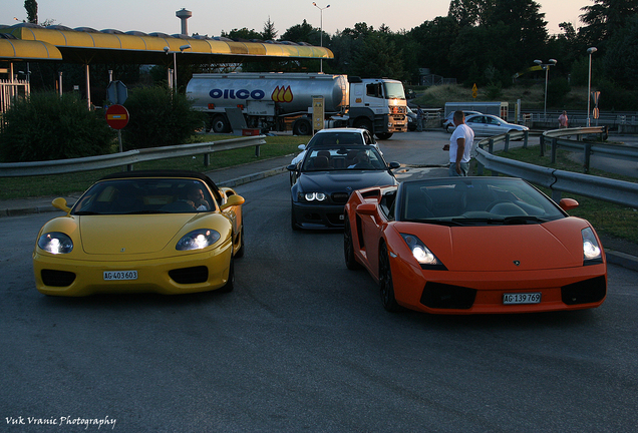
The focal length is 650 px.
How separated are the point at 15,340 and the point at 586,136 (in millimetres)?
39663

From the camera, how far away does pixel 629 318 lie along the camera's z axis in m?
5.43

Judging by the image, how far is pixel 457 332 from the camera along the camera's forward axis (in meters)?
5.11

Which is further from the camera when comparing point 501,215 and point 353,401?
point 501,215

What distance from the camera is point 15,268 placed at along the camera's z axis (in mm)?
7777

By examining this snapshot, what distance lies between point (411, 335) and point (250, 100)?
121 ft

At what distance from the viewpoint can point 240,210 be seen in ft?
27.7

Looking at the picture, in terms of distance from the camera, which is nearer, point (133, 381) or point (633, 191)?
point (133, 381)

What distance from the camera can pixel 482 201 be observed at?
612 cm

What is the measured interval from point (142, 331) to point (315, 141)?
10.1 metres

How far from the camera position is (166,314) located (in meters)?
5.77

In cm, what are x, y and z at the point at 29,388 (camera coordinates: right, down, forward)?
(-176, 105, 397)

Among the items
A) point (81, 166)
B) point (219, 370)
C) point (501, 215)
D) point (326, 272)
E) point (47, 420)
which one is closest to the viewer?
point (47, 420)

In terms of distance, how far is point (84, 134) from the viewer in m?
20.6

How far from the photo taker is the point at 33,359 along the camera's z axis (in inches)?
178

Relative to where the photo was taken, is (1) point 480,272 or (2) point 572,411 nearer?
(2) point 572,411

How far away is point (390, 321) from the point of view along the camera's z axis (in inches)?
215

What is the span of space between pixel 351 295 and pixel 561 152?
2312 centimetres

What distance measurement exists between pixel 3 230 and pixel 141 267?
6.35 meters

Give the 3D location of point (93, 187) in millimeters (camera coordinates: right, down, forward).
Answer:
(-2457, -312, 7109)

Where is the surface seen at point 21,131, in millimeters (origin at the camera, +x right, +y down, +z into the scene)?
(-8993, -2563, 19703)

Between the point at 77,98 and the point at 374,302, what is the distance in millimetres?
17607

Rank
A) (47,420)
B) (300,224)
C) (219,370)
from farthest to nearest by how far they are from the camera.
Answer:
(300,224) > (219,370) > (47,420)
